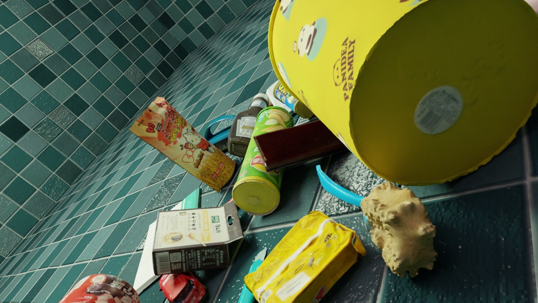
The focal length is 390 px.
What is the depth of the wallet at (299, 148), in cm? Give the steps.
Opposite edges: (261, 157), (336, 136)
True size: about 11.7 cm
Size in pixels = sqrt((336 - 261)^2 + (157 - 136)^2) = 78 px
Depth = focal length * true size / size in pixels = 390 * 11.7 / 78 = 58.5 cm
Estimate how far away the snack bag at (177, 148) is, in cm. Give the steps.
Opposite edges: (143, 111), (227, 182)
True size: about 21.8 cm
Size in pixels = sqrt((227 - 143)^2 + (182 - 111)^2) = 110 px
Depth = focal length * true size / size in pixels = 390 * 21.8 / 110 = 77.3 cm
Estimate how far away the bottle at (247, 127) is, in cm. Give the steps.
Opposite edges: (262, 93), (230, 154)
True size: about 14.4 cm
Size in pixels = sqrt((262 - 230)^2 + (154 - 93)^2) = 69 px
Depth = focal length * true size / size in pixels = 390 * 14.4 / 69 = 81.4 cm
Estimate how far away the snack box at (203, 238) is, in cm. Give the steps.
Opposite edges: (153, 246), (243, 233)
True size: about 13.7 cm
Size in pixels = sqrt((243 - 153)^2 + (246 - 233)^2) = 91 px
Depth = focal length * true size / size in pixels = 390 * 13.7 / 91 = 58.7 cm
